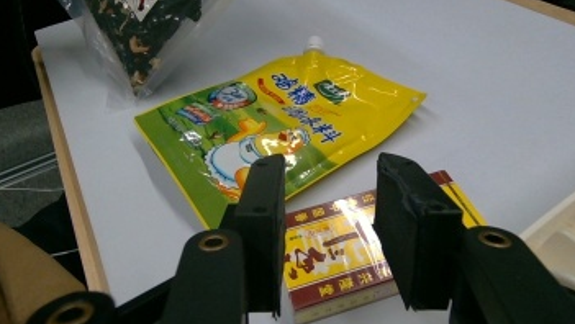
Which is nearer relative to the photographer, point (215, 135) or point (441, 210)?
point (441, 210)

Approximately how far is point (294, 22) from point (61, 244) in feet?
1.116

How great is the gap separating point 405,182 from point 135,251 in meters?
0.210

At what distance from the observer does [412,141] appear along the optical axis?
28.3cm

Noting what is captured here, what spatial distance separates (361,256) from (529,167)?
0.157m

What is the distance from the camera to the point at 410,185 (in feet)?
0.265

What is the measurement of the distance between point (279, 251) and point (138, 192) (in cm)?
22.6

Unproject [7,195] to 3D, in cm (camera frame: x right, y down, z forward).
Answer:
(-92.6, 11.1, 120.7)

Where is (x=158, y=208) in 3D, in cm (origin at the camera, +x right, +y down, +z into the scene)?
(-9.4, 3.4, 26.2)

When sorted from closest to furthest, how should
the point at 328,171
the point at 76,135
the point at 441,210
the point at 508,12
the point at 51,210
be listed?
the point at 441,210 < the point at 328,171 < the point at 76,135 < the point at 51,210 < the point at 508,12

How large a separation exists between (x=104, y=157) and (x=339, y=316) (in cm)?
22.9

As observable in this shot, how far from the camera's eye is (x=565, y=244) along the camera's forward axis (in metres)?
0.180

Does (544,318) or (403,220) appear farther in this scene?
(403,220)

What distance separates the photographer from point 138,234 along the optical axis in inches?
9.80

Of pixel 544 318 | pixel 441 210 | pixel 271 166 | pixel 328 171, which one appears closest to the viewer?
pixel 544 318

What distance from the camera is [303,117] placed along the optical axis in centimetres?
29.3

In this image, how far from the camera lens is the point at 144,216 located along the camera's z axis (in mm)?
258

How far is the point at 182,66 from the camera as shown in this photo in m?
0.385

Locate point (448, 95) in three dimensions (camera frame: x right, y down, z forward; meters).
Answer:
(0.146, -0.060, 0.316)

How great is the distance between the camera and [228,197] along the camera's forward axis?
242 mm

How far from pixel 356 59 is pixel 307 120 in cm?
12.0

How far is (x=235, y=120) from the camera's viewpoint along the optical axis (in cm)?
28.6

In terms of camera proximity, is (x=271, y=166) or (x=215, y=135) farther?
(x=215, y=135)
